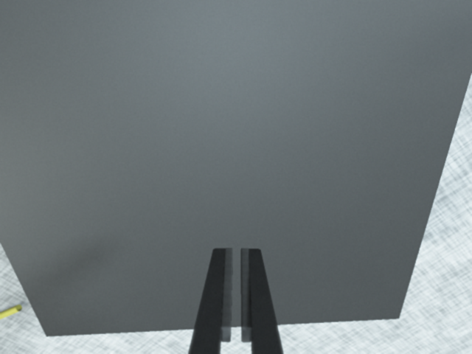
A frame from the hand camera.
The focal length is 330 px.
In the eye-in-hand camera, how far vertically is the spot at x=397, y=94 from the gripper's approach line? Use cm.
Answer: 3.1 centimetres up in the tool frame.
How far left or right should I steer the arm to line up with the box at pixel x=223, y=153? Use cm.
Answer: For the box at pixel x=223, y=153: 0.7 centimetres to the left.
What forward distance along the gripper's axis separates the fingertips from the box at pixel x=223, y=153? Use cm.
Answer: Roughly 6.9 centimetres ahead of the tips.
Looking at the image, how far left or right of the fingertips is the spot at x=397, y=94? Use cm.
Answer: Best guess: 7.3 centimetres to the right.
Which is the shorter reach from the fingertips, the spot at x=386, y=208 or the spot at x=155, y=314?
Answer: Should be the spot at x=386, y=208.
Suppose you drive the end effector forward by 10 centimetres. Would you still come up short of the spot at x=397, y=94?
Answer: no
